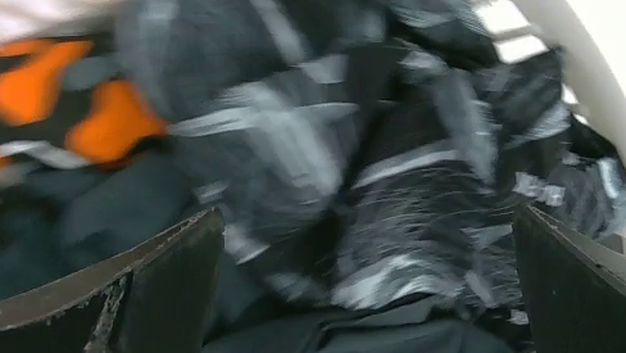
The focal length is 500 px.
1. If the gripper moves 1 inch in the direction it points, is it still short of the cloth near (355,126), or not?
yes
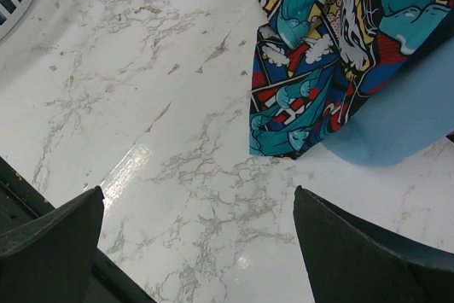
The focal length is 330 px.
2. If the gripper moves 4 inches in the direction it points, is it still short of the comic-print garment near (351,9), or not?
yes
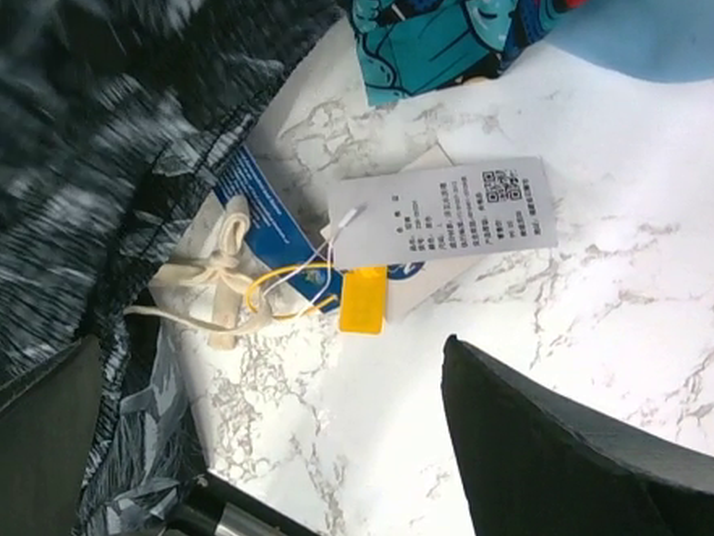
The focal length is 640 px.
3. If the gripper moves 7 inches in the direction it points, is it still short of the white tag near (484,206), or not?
no
